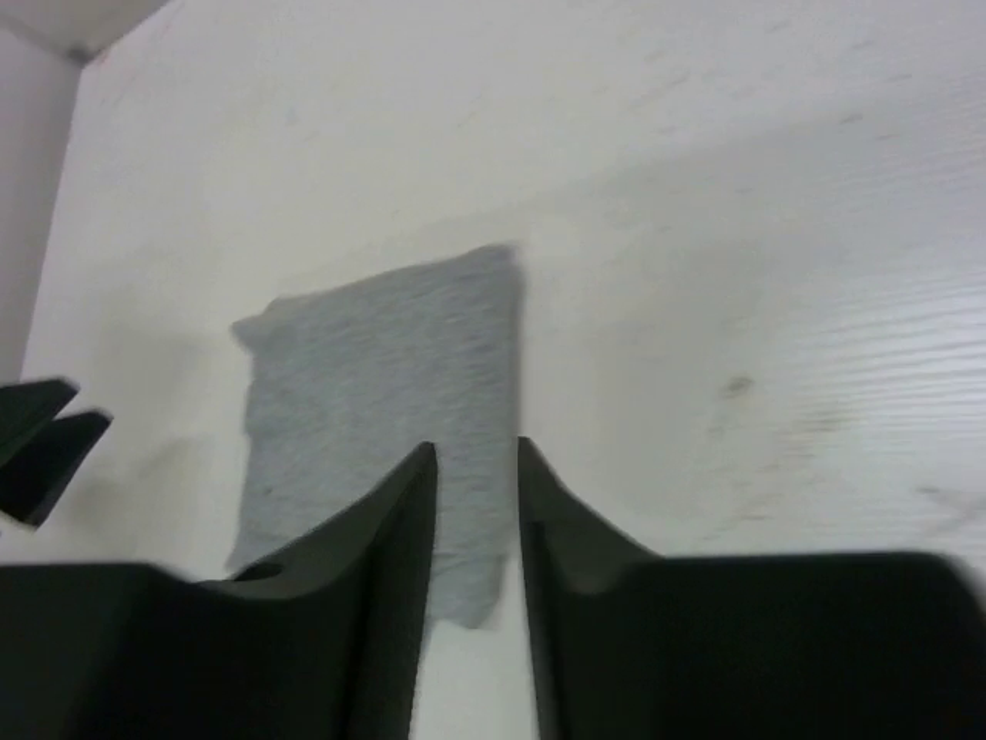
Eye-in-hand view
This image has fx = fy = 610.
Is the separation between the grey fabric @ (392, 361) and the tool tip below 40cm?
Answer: yes
